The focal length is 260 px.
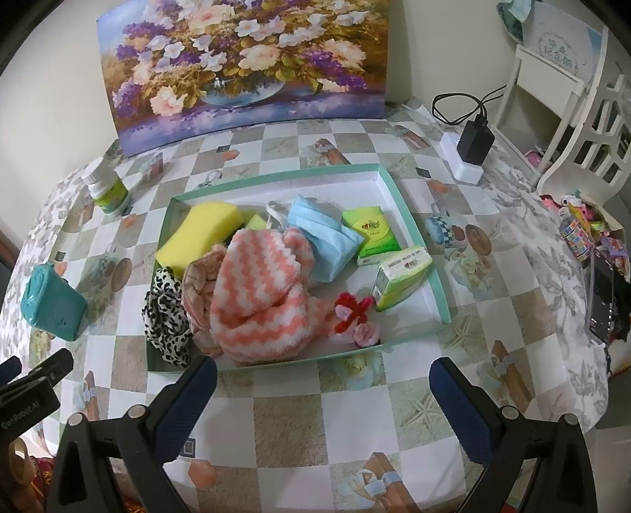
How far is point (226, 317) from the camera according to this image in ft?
0.605

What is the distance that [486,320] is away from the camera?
233 mm

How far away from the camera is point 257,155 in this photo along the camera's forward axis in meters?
0.388

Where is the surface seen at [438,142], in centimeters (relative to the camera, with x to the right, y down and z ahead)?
(23.6, -22.9, 42.2)

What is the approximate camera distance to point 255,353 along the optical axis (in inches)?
7.16

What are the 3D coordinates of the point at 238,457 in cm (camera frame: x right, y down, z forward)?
(-6.9, 16.9, 16.1)

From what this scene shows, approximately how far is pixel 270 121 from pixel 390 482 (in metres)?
0.578

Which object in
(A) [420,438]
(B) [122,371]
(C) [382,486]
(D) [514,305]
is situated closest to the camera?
(C) [382,486]

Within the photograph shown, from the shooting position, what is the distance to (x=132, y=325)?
23.7 cm

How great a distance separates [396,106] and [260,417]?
2.065 feet

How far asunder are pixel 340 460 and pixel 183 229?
279 mm

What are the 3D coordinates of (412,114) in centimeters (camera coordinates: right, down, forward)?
(21.3, -32.4, 48.1)

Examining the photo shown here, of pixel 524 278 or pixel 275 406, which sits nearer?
pixel 275 406

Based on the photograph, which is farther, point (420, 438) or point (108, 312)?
point (108, 312)

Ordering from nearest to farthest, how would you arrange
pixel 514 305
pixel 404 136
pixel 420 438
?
pixel 420 438
pixel 514 305
pixel 404 136

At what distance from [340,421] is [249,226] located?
0.221 m

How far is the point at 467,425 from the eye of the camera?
6.2 cm

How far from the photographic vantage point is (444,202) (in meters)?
0.328

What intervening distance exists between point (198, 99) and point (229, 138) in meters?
0.120

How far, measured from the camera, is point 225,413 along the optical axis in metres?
0.186

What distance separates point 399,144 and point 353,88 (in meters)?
0.152

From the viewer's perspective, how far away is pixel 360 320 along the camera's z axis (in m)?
0.212

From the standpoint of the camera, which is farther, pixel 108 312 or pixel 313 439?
pixel 108 312
